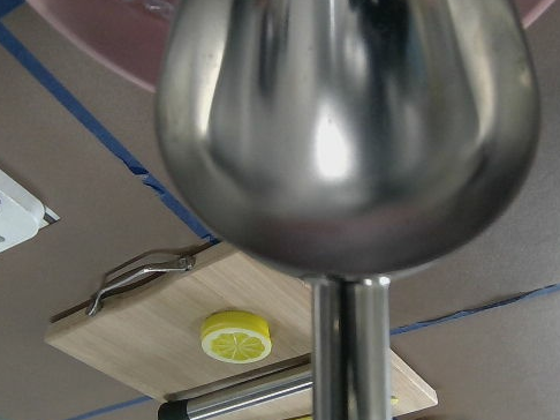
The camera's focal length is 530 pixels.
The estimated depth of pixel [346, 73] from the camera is 0.11 meters.
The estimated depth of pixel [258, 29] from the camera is 0.11 meters.
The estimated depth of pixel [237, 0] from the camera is 0.11 meters.
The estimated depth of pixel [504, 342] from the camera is 0.51 meters.
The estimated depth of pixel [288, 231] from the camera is 0.11 meters.
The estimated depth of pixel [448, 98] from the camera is 0.11 meters.
